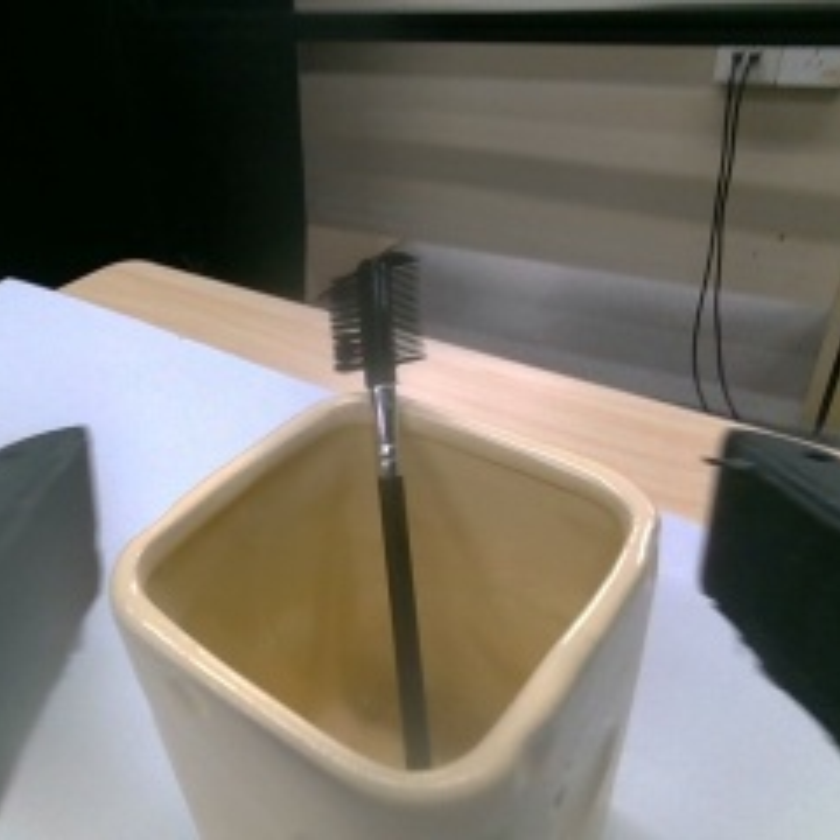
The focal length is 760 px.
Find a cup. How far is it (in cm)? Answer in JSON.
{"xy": [246, 582], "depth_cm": 17.3}
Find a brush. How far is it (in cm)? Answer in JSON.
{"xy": [372, 295], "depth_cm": 15.6}
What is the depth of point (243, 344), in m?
0.477
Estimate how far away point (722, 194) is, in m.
1.213
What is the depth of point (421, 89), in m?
1.415
